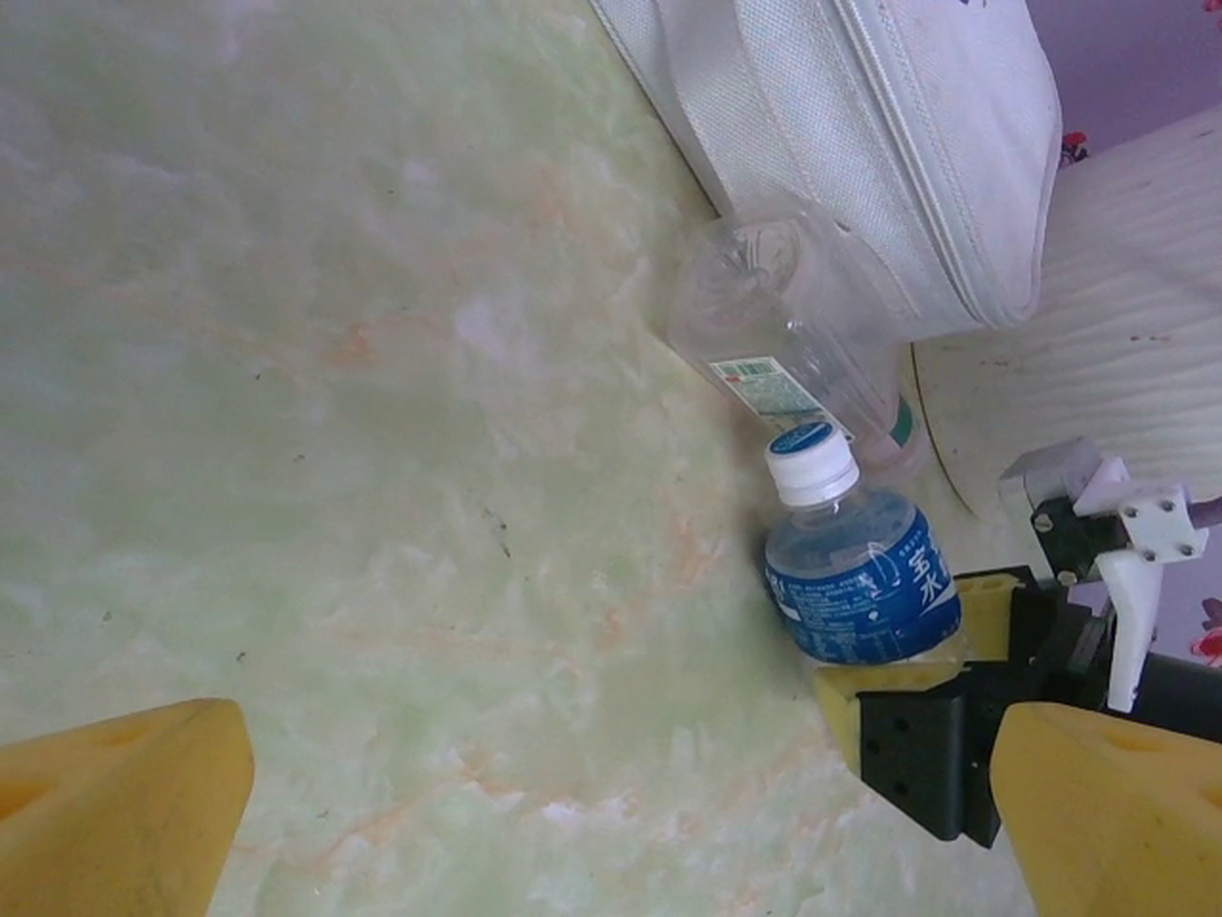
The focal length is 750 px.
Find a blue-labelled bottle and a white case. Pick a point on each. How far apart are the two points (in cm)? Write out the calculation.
Blue-labelled bottle: at (860, 577), depth ≈ 27.5 cm
White case: at (902, 113), depth ≈ 25.8 cm
Difference in the image plane ≈ 16.4 cm
Depth difference = 27.5 − 25.8 = 1.7 cm
Distance = √(difference in the image plane² + depth difference²) = √(16.4² + 1.7²) = 16.5 cm
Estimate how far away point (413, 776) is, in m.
0.194
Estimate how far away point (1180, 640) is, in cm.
63.6
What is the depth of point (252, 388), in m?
0.177
